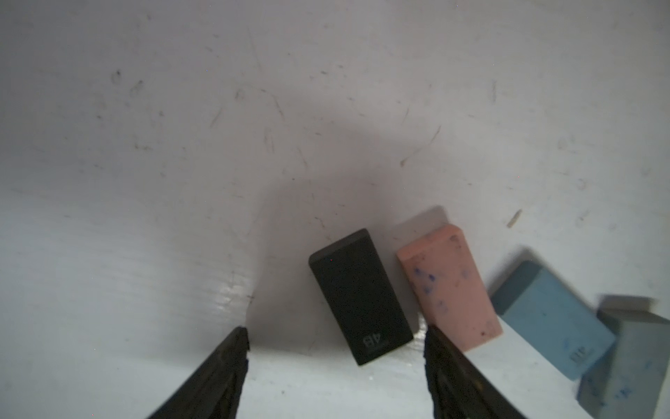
required end effector move to reach the pink eraser at (436,259):
1.5 inches right, 1.2 inches up, 0.3 inches forward.
nearer jaws the blue-grey eraser at (534,301) vs the black eraser at (347,268):
The black eraser.
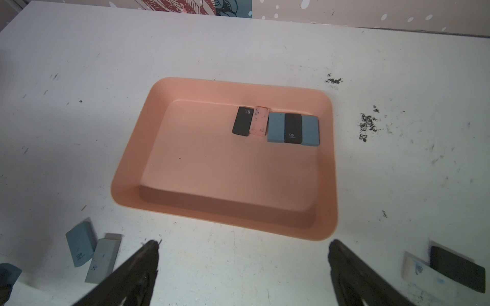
required end effector move to reach the blue-stained grey eraser at (276,117):
1.9 inches right, 0.5 inches up, 7.9 inches forward.
